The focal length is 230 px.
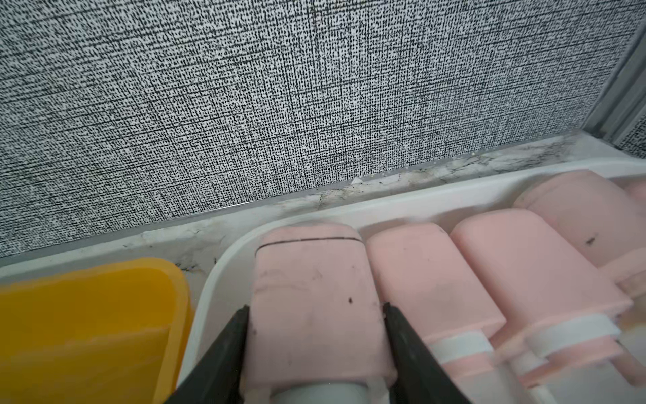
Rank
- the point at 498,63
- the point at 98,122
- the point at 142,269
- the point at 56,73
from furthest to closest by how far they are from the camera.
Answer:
the point at 498,63, the point at 98,122, the point at 56,73, the point at 142,269

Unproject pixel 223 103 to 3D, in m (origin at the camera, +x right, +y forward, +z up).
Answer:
(-0.107, 0.265, 0.101)

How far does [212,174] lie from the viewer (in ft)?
1.02

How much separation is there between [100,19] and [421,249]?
0.33 m

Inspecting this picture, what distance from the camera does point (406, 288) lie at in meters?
0.12

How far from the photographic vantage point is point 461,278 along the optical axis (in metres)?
0.12

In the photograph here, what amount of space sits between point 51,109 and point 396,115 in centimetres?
39.9

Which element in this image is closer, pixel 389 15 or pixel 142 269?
pixel 142 269

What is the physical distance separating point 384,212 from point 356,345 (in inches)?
4.83

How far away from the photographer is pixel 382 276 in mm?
129

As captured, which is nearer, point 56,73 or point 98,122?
point 56,73

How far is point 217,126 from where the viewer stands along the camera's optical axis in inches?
10.98

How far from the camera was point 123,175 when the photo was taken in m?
0.30

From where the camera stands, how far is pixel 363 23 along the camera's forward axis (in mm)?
239

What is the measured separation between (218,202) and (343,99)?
8.74 inches

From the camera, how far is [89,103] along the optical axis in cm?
24.7

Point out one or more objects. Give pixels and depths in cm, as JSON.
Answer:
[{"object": "pastel pink pencil sharpener", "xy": [311, 276], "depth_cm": 8.4}, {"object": "white storage box", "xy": [384, 206], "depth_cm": 17.8}]

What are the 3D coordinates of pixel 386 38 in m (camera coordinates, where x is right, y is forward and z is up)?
(0.080, 0.249, 0.163)
